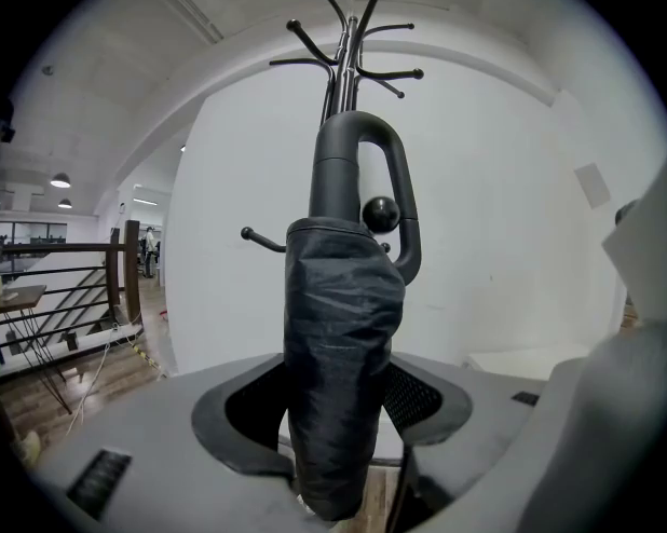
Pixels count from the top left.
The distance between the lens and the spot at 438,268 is 473 mm.
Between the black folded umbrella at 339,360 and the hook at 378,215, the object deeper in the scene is the hook.
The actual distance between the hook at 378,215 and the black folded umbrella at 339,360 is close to 86 mm.
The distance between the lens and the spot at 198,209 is 680 mm.
